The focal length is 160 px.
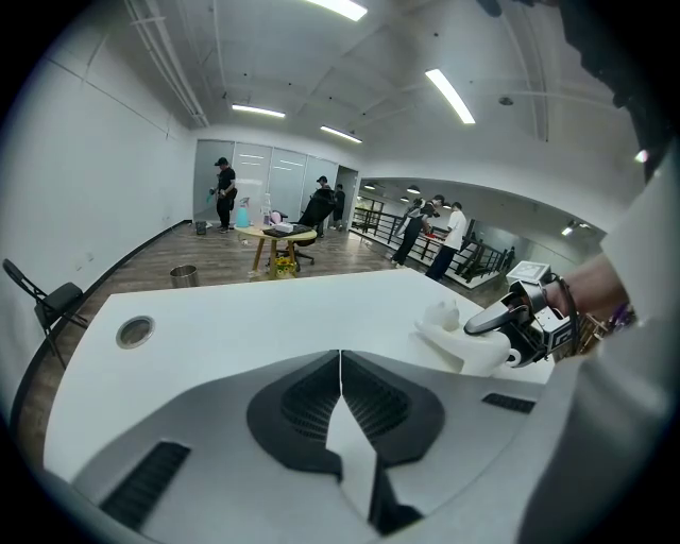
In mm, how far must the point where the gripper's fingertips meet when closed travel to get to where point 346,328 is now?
158

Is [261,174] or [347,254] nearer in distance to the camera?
[347,254]

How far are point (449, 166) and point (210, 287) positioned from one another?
4452mm

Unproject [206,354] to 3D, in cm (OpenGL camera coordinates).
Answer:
(-16.5, -10.3, -15.4)

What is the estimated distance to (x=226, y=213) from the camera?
3.14 m

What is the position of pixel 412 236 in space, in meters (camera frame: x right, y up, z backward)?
(1.375, 0.667, -2.800)

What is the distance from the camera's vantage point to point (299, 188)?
4660mm

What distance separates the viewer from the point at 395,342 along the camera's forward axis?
0.825 ft

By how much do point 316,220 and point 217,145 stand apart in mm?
4193

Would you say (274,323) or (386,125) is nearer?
(274,323)

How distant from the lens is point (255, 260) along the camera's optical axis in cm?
125.1

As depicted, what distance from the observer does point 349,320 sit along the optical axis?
284 millimetres

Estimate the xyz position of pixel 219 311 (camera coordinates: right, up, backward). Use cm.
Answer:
(-19.6, -6.5, -22.4)

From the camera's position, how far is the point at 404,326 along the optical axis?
11.56 inches

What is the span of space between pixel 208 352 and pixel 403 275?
56.2cm

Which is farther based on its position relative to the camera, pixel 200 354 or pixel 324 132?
pixel 324 132

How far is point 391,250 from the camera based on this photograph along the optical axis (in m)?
4.49

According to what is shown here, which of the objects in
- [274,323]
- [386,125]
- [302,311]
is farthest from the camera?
[386,125]

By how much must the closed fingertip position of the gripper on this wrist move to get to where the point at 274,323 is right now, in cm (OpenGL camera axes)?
(-10.9, -2.8, -12.7)

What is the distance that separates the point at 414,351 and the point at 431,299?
0.789ft

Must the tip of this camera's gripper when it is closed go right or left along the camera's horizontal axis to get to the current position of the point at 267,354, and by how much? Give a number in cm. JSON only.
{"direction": "left", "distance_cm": 10.1}

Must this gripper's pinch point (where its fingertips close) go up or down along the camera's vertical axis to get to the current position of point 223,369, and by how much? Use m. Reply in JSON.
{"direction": "down", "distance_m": 0.060}

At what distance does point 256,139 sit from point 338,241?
375.4 centimetres

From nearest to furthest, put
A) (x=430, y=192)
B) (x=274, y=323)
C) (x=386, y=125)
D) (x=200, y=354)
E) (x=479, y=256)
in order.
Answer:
(x=200, y=354) < (x=274, y=323) < (x=479, y=256) < (x=386, y=125) < (x=430, y=192)

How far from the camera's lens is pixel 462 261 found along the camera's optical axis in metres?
3.36

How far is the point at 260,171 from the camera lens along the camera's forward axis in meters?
3.90

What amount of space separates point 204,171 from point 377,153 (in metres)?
5.16
